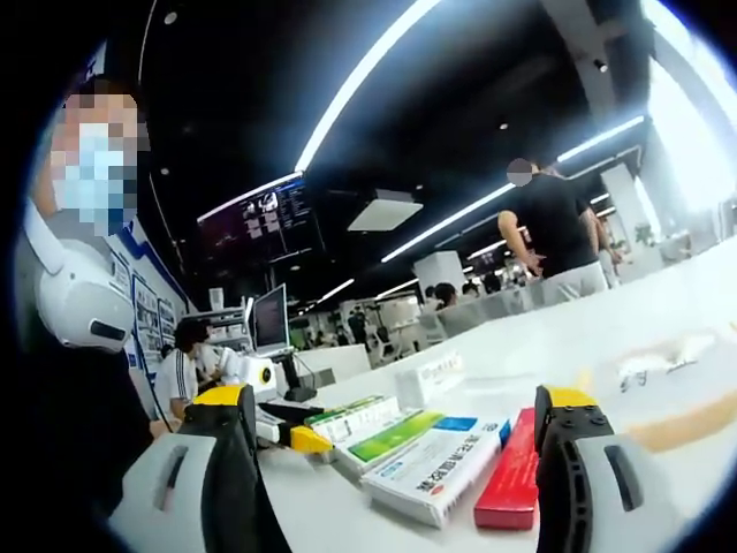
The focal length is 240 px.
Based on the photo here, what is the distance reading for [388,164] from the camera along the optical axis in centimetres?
294.1

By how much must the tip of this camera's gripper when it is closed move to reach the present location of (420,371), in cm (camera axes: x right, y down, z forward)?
(3.3, 9.2, 24.8)

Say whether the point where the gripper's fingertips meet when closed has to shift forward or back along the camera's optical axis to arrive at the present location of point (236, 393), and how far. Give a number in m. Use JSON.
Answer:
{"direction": "back", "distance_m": 0.044}

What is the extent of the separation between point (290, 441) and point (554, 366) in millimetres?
403

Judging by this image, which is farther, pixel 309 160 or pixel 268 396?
pixel 309 160

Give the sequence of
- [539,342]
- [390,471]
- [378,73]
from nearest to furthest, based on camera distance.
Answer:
[390,471] < [539,342] < [378,73]

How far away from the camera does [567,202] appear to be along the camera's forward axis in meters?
1.130

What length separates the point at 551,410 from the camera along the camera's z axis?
0.071 m

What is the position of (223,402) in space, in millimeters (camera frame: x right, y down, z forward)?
(-71, 51, 74)

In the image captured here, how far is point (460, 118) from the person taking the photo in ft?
7.644

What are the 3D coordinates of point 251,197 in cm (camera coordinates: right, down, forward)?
(-62.1, -36.5, 89.2)

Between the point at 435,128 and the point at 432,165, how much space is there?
697mm

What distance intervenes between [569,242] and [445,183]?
111.05 inches

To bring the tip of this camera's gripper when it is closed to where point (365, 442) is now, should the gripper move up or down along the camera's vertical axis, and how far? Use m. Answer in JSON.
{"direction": "down", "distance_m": 0.120}

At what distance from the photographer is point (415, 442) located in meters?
0.201

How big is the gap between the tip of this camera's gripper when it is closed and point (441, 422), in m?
0.152

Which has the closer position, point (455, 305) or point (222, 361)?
point (222, 361)

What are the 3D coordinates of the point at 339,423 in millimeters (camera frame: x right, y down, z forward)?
(-65, 170, 250)

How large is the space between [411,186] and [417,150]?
757mm

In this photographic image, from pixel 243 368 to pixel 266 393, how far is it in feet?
0.172

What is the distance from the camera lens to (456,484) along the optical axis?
0.407 feet

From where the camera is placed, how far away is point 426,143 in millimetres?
2697

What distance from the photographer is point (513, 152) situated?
9.995 feet

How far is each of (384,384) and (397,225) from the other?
12.903ft

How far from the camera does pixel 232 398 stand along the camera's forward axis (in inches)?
3.11

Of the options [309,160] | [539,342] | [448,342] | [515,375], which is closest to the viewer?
[515,375]

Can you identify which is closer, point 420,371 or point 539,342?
point 420,371
